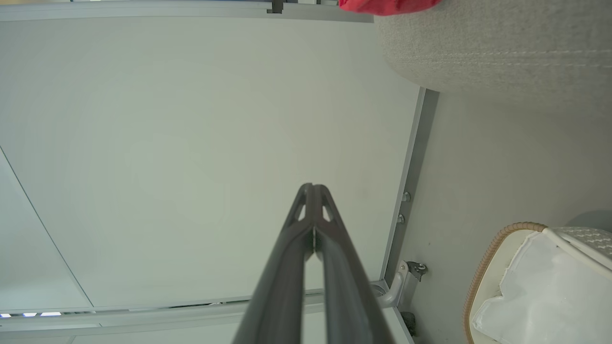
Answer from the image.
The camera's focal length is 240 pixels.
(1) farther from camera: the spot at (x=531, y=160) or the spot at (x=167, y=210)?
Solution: the spot at (x=167, y=210)
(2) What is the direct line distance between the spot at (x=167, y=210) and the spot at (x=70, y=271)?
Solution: 507 mm
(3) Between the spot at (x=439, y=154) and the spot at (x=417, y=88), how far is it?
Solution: 220 mm
